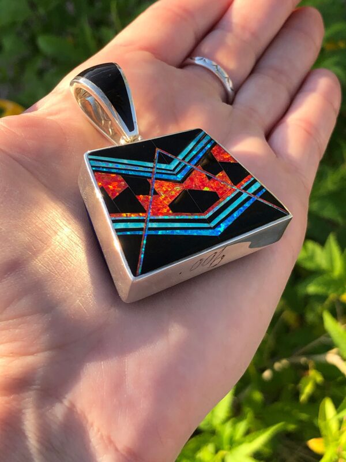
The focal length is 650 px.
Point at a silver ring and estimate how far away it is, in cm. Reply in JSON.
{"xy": [214, 71], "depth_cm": 18.9}
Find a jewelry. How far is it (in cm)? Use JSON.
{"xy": [166, 194], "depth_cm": 13.9}
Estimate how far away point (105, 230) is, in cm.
13.1
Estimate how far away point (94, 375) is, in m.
0.123
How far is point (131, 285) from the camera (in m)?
0.124
